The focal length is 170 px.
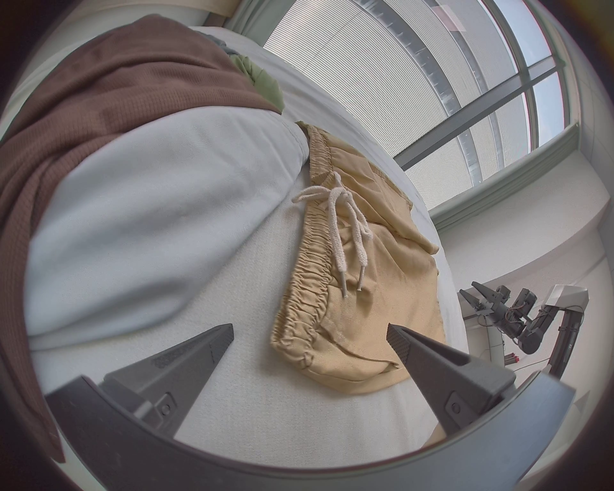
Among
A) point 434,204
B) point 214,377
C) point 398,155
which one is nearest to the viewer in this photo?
point 214,377

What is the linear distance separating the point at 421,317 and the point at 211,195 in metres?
0.351

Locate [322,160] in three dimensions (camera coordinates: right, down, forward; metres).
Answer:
(0.019, -0.106, 0.192)

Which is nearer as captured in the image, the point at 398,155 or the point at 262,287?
the point at 262,287

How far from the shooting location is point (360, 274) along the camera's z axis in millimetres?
140

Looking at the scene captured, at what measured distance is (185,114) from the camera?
68mm

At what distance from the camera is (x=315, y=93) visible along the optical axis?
46.2cm

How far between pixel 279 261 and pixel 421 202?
1335 mm

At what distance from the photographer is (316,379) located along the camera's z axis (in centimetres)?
9.7

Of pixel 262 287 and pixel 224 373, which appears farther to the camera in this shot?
pixel 262 287

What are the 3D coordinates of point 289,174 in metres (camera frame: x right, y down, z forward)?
(-0.016, -0.070, 0.154)

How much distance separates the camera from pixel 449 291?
0.573 metres

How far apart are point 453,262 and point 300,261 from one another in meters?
2.213

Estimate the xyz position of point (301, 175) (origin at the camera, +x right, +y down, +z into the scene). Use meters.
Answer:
(-0.006, -0.084, 0.189)

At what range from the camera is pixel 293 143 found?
154 millimetres

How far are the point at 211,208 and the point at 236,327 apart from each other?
0.234 ft

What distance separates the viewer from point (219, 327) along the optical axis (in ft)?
0.256

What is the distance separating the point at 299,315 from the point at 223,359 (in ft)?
0.172

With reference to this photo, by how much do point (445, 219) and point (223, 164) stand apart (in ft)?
7.128

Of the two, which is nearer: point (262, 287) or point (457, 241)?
point (262, 287)

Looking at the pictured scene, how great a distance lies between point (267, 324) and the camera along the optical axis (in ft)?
0.331

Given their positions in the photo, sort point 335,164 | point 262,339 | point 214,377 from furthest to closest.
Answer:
point 335,164 > point 262,339 > point 214,377

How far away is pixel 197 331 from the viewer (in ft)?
0.242
